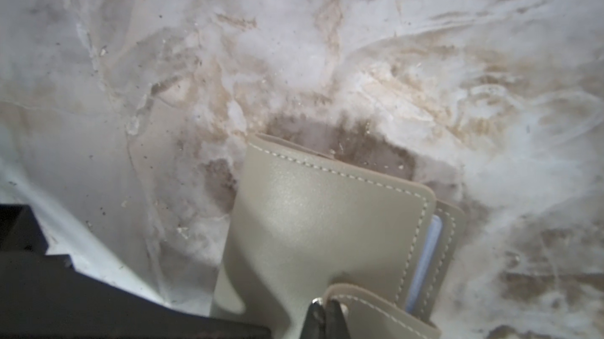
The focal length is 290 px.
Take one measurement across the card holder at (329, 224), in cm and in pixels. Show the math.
True size ~ 8.0 cm
Edges: (220, 266), (429, 314)
Size in pixels = sqrt((429 - 220)**2 + (314 - 266)**2) = 214 px
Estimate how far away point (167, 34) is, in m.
0.125
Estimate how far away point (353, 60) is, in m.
0.107
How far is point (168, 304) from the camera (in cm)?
13.6
